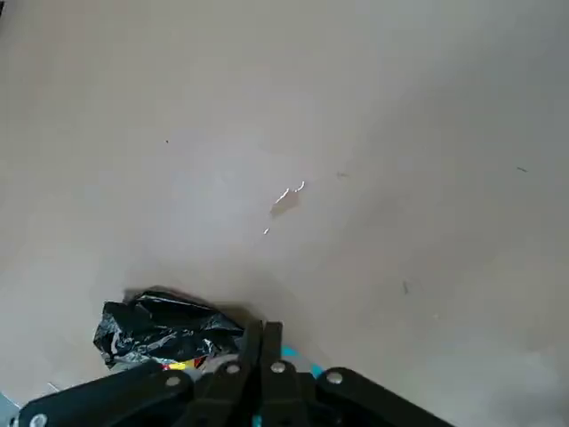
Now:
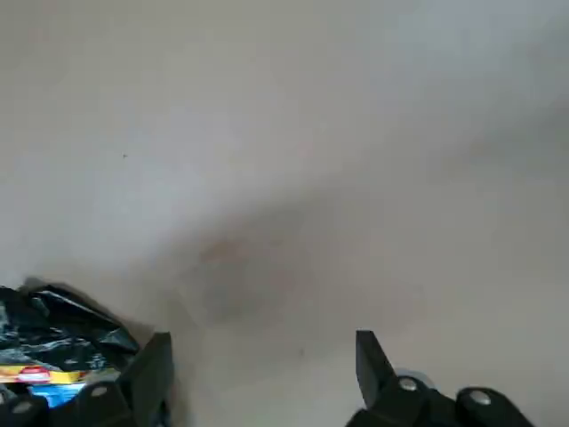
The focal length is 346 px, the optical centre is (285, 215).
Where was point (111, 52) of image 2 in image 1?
[124, 44]
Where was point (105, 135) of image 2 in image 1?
[145, 129]
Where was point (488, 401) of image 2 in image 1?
on the gripper
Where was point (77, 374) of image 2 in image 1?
[192, 361]
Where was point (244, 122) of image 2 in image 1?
[268, 58]
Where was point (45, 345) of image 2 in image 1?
[157, 342]
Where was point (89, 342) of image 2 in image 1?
[192, 332]
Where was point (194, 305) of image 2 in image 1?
[279, 270]
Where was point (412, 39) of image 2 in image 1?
out of view
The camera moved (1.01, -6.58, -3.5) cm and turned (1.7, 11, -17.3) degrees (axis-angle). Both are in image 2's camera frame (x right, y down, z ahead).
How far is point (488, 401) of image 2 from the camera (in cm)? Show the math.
Match in image 1: it moves with the camera, so can't triangulate
Depth by eye ≈ 8.8 cm
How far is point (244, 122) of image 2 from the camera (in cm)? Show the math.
Match in image 1: (268, 58)
Lens distortion: small
Without the rotation = (268, 58) rotated by (-1.7, -11, 17.3) degrees = (248, 60)
Parallax in y = 60 - 122 = -62 px
Pixels from centre = 60 - 215 = -155 px
Depth = (focal length * move down - pixels from centre * move ahead) / parallax = (346 * (-6.58) - (-155) * (-3.5)) / (-62) = (-2276.68 - 542.5) / (-62) = -2819.18 / (-62) = 45.5 cm
